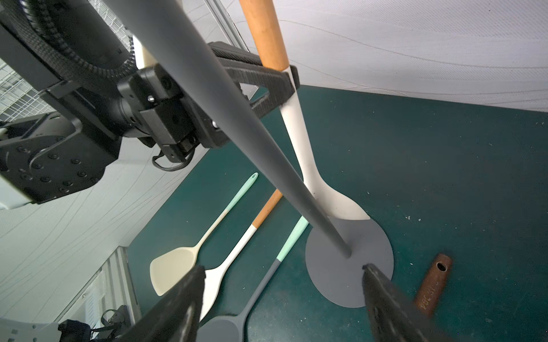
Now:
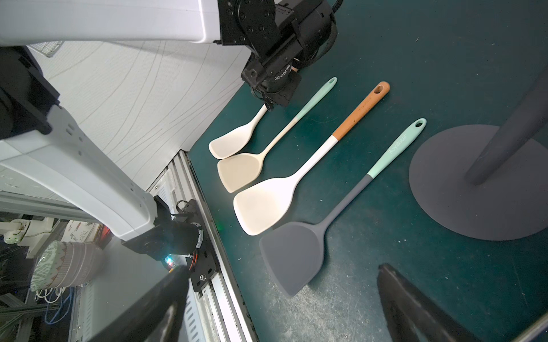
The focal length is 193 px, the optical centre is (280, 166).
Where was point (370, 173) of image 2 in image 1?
[278, 257]
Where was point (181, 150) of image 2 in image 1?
[119, 247]
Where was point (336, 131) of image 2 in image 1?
[255, 220]
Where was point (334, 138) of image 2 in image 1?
[253, 226]
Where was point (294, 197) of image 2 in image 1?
[220, 288]
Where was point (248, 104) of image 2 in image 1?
[191, 194]
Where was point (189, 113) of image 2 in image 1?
[131, 209]
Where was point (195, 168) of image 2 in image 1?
[131, 266]
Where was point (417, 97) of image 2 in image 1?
hidden
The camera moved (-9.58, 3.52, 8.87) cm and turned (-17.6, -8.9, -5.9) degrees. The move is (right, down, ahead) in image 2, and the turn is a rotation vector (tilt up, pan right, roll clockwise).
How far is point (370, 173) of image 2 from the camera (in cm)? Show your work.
Same point in image 1: (278, 257)
Lens distortion: small, but non-square pixels can throw off triangulation
Depth ≈ 30.6 cm
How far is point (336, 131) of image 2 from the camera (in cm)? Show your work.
Same point in image 1: (255, 220)
Lens distortion: small
With the camera's turn undone = (255, 220) rotated by (17.6, 8.9, 5.9) degrees = (283, 158)
Disparity in x = 283 − 336 = -53 px
Pixels from centre = 283 − 280 = 3 px
Depth = (focal length × move right − pixels from centre × move ahead) / disparity = (193 × (-9.58) − 3 × 8.87) / (-53) = (-1848.94 − 26.61) / (-53) = -1875.55 / (-53) = 35.4 cm
